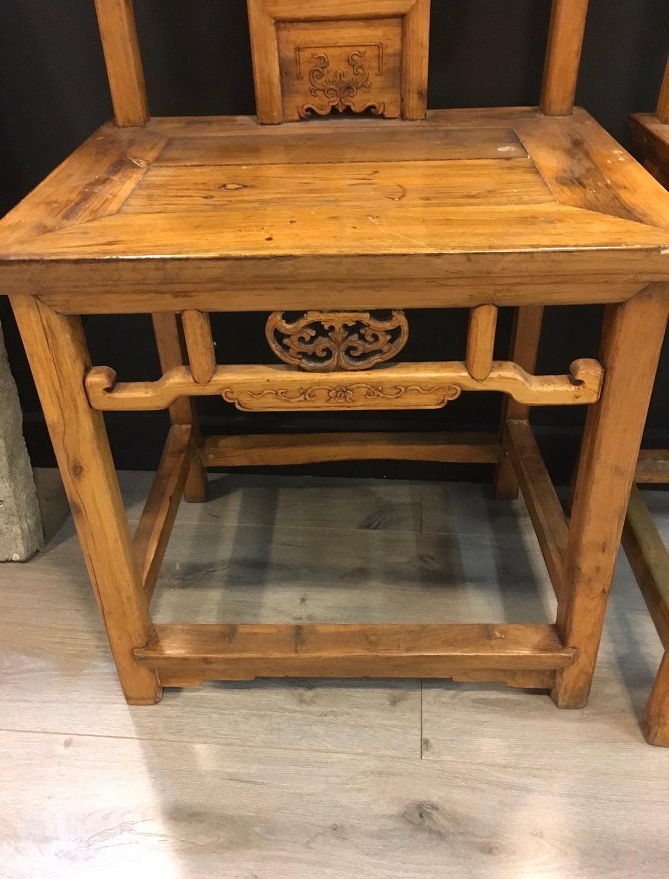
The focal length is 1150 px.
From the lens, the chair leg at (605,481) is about 108.4 centimetres away.
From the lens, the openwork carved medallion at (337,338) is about 102.0 centimetres away.
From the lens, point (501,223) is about 99.5 centimetres away.
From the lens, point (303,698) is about 127.8 centimetres away.
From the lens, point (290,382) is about 103.8 centimetres away.
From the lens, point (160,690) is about 127.8 centimetres away.
